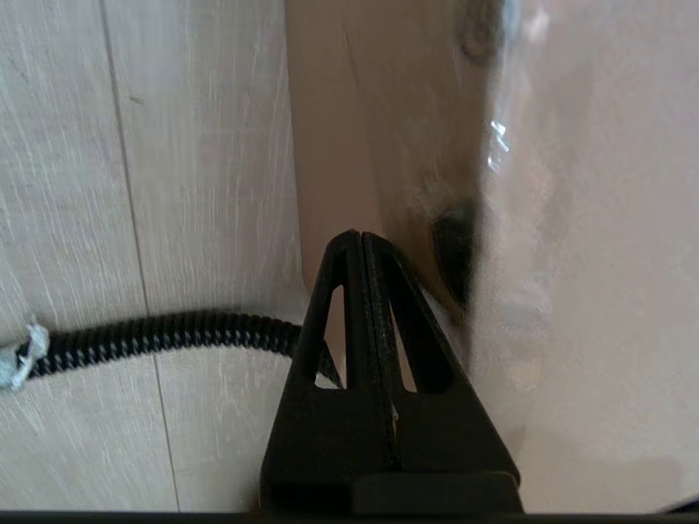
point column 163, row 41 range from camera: 20.0 cm
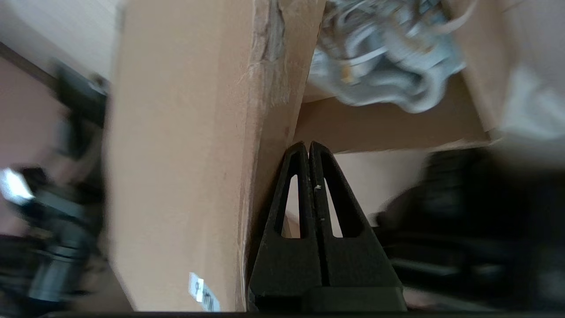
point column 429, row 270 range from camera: 32.0 cm
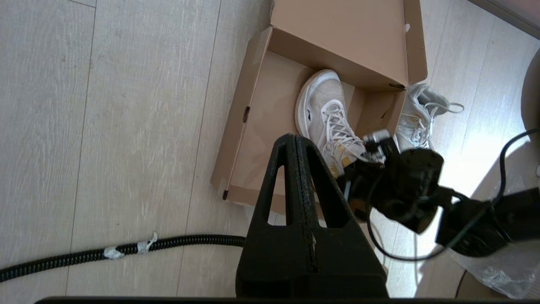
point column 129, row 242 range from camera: 54.7 cm
